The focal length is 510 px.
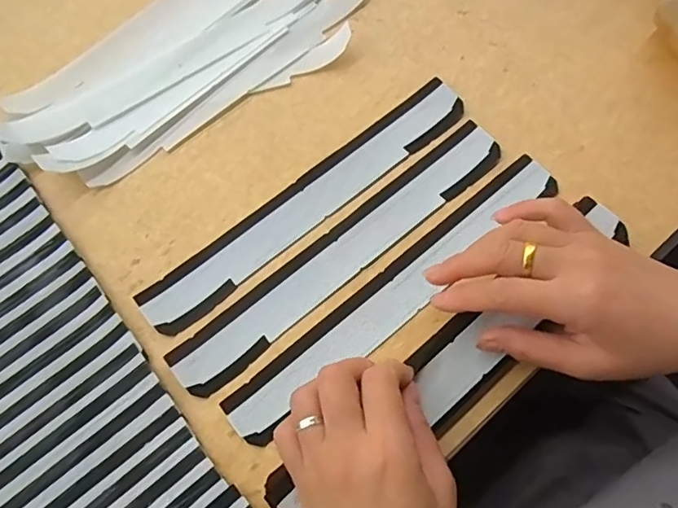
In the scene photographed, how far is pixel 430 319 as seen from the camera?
325mm

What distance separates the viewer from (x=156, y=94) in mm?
374

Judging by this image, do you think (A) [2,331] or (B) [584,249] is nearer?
(B) [584,249]

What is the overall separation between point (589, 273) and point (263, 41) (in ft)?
0.93

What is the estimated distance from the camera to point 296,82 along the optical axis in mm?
382

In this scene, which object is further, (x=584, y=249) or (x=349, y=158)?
(x=349, y=158)

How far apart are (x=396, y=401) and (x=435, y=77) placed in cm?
24.2

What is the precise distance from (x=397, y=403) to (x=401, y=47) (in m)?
0.27

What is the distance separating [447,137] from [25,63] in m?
0.32

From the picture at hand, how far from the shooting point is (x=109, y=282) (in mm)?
336

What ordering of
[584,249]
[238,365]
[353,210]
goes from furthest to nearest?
[353,210] → [238,365] → [584,249]

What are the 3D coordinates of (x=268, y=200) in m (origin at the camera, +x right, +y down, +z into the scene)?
(-0.048, -0.037, 0.353)

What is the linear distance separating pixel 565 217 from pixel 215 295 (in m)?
0.22

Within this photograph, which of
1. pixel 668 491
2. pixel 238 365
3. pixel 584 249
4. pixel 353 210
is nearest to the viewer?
pixel 668 491

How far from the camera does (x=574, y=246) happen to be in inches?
10.60

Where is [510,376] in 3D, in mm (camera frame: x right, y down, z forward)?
(104, 74, 312)

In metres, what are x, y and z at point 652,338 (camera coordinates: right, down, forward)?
(0.151, 0.041, 0.248)

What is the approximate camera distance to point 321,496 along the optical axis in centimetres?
24.1

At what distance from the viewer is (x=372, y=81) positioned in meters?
0.38

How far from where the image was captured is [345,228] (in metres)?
0.35

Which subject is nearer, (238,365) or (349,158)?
(238,365)

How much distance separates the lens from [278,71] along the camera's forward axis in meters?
0.39

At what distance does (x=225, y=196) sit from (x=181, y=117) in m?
0.07
